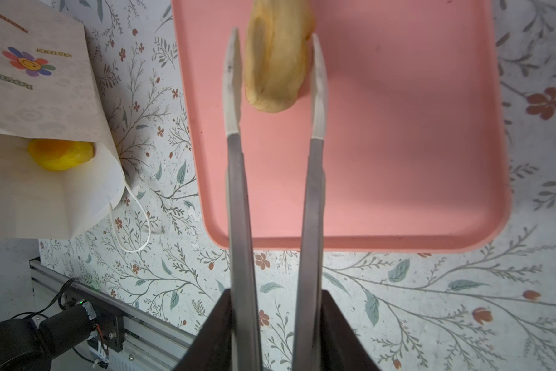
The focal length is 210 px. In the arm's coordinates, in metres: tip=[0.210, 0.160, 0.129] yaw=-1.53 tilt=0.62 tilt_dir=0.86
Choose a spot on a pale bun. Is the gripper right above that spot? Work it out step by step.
Pale bun: pixel (276, 71)
Spot straight below the gripper: (275, 302)
Offset right in the picture: about -0.025 m
Offset up in the picture: about 0.120 m
Picture right, in the arm's axes = (cos(yaw), sin(yaw)) = (cos(-1.53), sin(-1.53)) = (0.041, -0.999)
Picture up, in the arm's axes = (-sin(yaw), cos(yaw)) = (0.999, 0.041)
Move = offset right * picture right + offset up * picture up = -0.025 * (0.041, -0.999) + 0.120 * (0.999, 0.041) = (0.119, 0.030) m
Goal = tip + move = (0.210, 0.160) + (0.119, 0.030) = (0.329, 0.190) m
Distance to move = sqrt(0.119^2 + 0.030^2) = 0.123 m
Lined up (within 0.02 m)? 0.123 >= 0.02, so no
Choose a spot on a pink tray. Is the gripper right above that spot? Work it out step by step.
Pink tray: pixel (401, 146)
Spot straight below the gripper: (275, 302)
Offset right in the picture: about 0.054 m
Offset up in the picture: about 0.073 m
Picture right, in the arm's axes = (cos(yaw), sin(yaw)) = (cos(-1.53), sin(-1.53)) = (0.041, -0.999)
Picture up, in the arm's axes = (-sin(yaw), cos(yaw)) = (0.999, 0.041)
Move = offset right * picture right + offset up * picture up = 0.054 * (0.041, -0.999) + 0.073 * (0.999, 0.041) = (0.075, -0.051) m
Goal = tip + move = (0.210, 0.160) + (0.075, -0.051) = (0.285, 0.109) m
Distance to move = sqrt(0.075^2 + (-0.051)^2) = 0.091 m
Lined up (within 0.02 m)? 0.091 >= 0.02, so no
